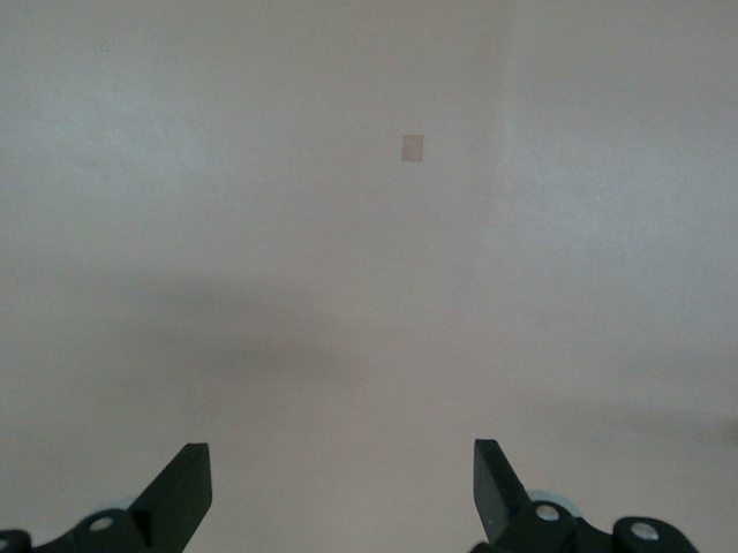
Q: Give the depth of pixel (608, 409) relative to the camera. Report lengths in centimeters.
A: 52.8
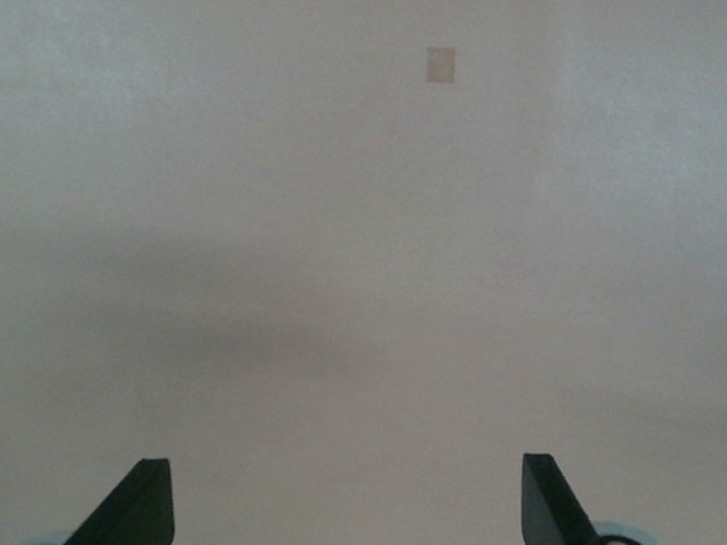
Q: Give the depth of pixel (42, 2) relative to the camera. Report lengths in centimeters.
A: 51.5
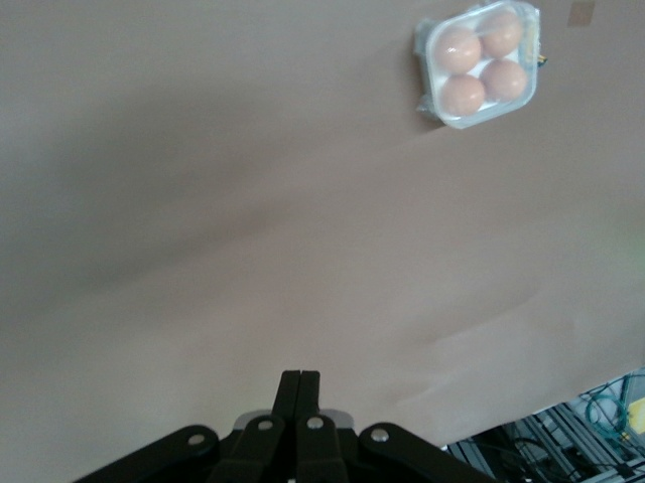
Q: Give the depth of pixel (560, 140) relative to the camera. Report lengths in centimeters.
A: 49.7
